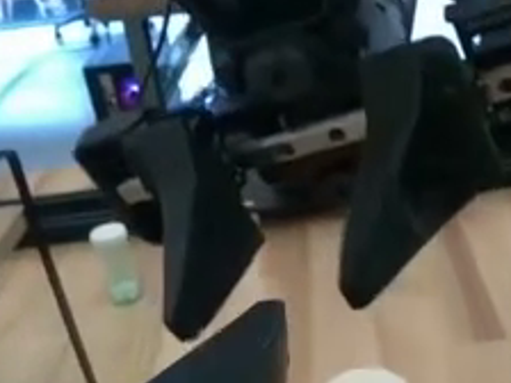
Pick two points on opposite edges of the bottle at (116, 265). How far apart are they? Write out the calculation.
Physical span ≈ 6.8 cm
Edges: (104, 224), (129, 305)
Apparent span = √((129 - 104)² + (305 - 224)²) = 85 px
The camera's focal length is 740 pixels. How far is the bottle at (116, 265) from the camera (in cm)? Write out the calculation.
Distance from the camera = focal length × physical span / apparent span = 740 × 6.8 / 85 = 59.2 cm
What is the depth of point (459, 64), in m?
0.226
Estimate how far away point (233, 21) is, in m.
0.257
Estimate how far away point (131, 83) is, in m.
2.516
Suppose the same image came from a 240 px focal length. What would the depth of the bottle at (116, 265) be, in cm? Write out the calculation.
Distance from the camera = focal length × physical span / apparent span = 240 × 6.8 / 85 = 19.2 cm
